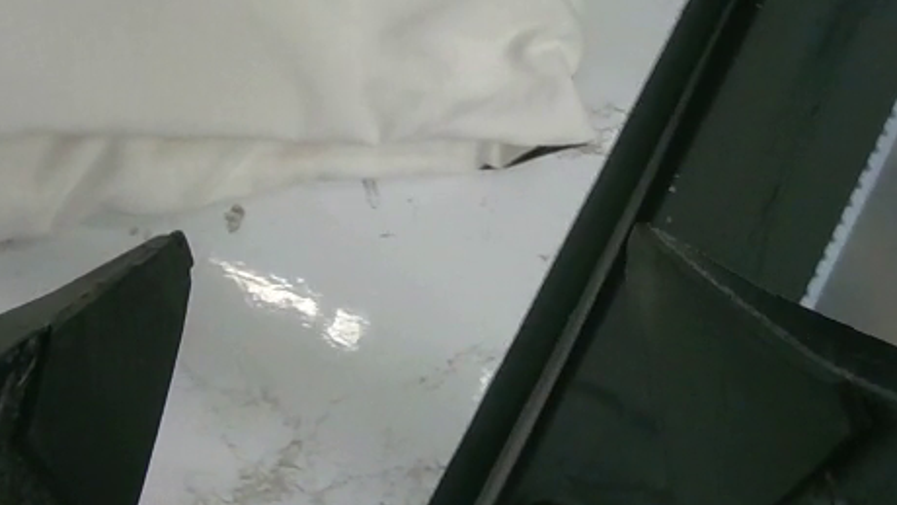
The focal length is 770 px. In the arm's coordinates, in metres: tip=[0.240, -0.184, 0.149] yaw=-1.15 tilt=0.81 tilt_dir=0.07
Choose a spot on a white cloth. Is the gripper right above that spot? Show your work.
White cloth: pixel (36, 88)
Going straight down, the gripper lands at: (279, 158)
Gap right in the image ≈ -0.073 m
Gap up in the image ≈ 0.030 m
Image right, in the arm's axes = (cos(yaw), sin(yaw)) = (cos(-1.15), sin(-1.15)) = (0.408, -0.913)
Image up, in the arm's axes = (-sin(yaw), cos(yaw)) = (0.913, 0.408)
Move = gap right × image right + gap up × image up = -0.073 × (0.408, -0.913) + 0.030 × (0.913, 0.408) = (-0.002, 0.079) m
Target = tip + move = (0.240, -0.184) + (-0.002, 0.079) = (0.238, -0.105) m
Length of the move = √((-0.002)² + 0.079²) = 0.079 m
Lined up (within 0.02 m)? 0.079 ≥ 0.02, so no
